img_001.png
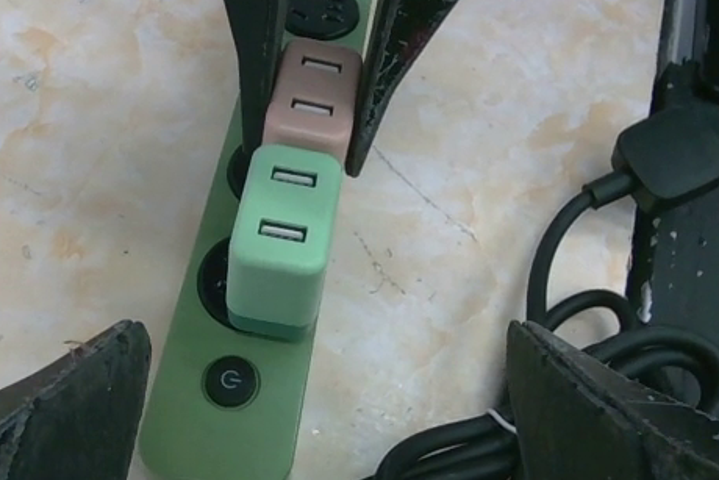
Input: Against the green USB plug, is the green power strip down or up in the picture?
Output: Down.
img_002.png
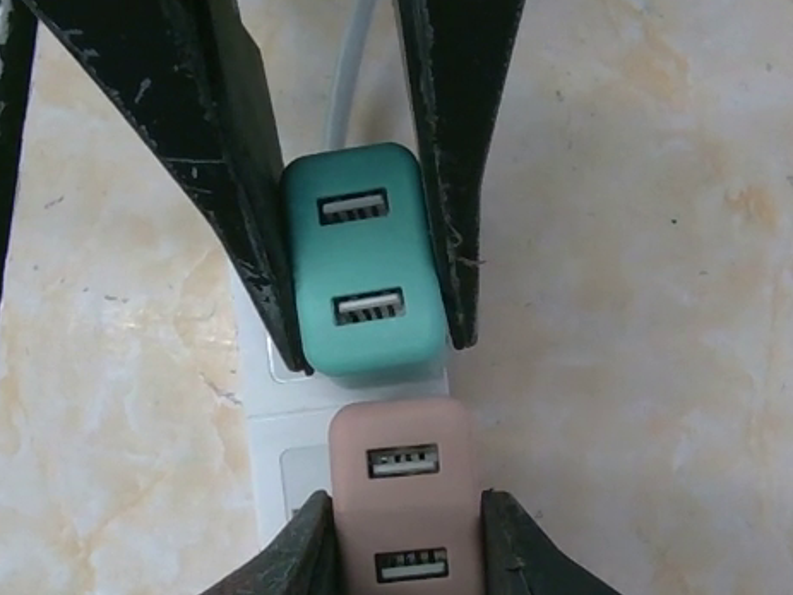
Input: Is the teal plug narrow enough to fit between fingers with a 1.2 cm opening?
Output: No.
